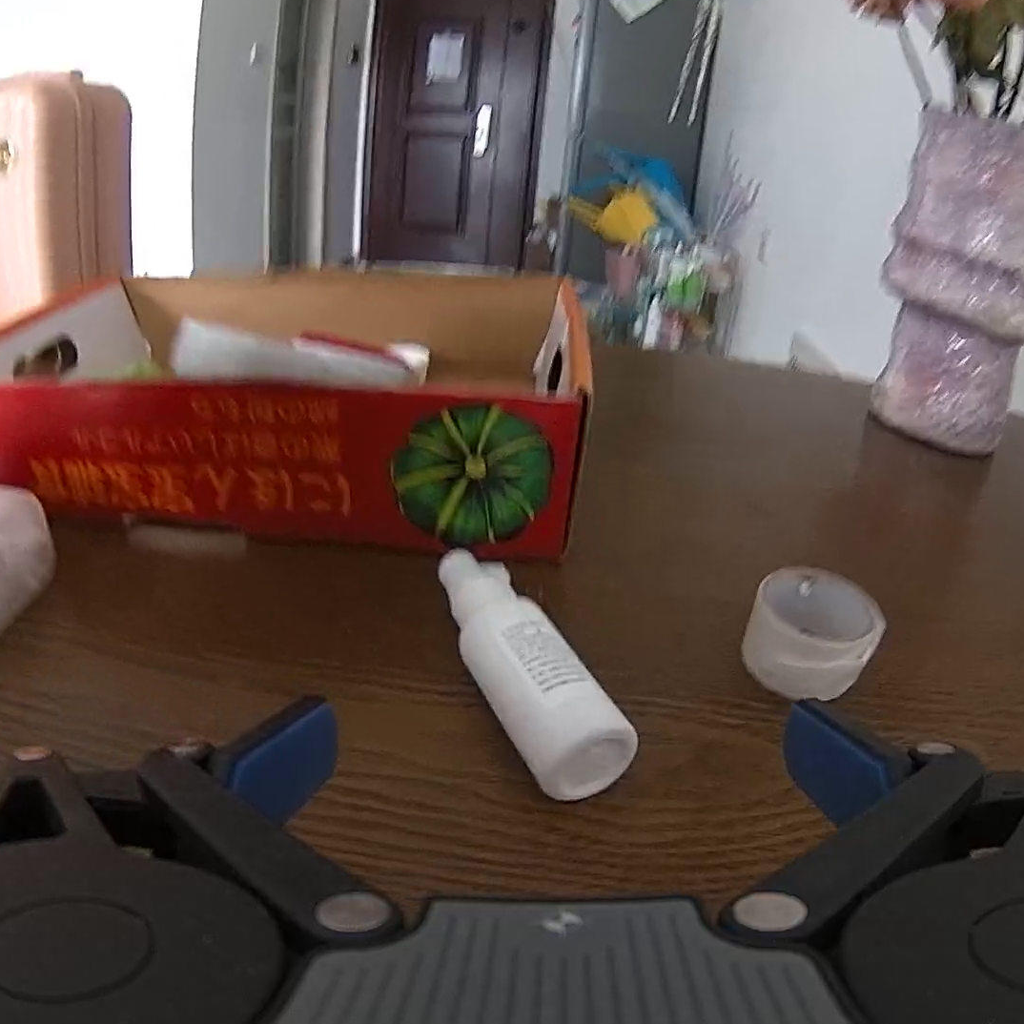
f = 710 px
To describe the mottled pink vase compared to the white bottle at (570, 732) in real life, which word is inaccurate, bigger or smaller?
a: smaller b: bigger
Answer:
a
On a mirror-reversed display of this view, which side of the white bottle at (570, 732) would the mottled pink vase show up on, left or right?
a: left b: right
Answer:
a
Comparing closeness to the camera, which of these claims is accurate: the white bottle at (570, 732) is nearer or the mottled pink vase is nearer?
a: the mottled pink vase is nearer b: the white bottle is nearer
Answer:
b
If something moved straight from the lens to each object at the same pace, which trip, to the white bottle at (570, 732) or the mottled pink vase, would be quicker?
a: the white bottle b: the mottled pink vase
Answer:
a
If you stood in front of the camera looking at it, would the mottled pink vase be on your left?
a: no b: yes
Answer:
b
If an opening were sized for the mottled pink vase but the white bottle at (570, 732) needed to pass through, would it be too wide or too narrow?
a: too narrow b: too wide
Answer:
b
